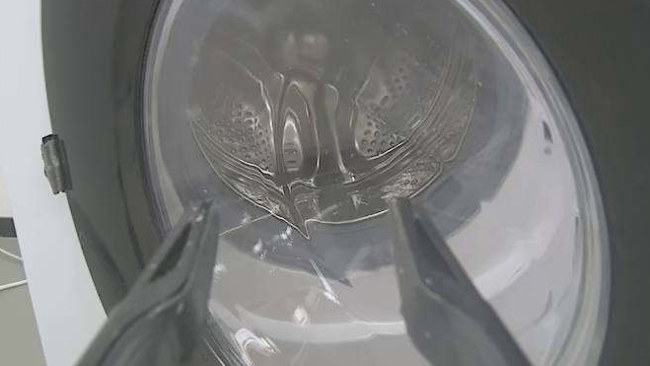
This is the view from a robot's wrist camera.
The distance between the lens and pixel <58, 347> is 50.4 cm.
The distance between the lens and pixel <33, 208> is 43.2 cm.
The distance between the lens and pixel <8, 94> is 38.6 cm.
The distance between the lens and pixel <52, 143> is 37.9 cm.
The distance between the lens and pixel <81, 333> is 49.6 cm.
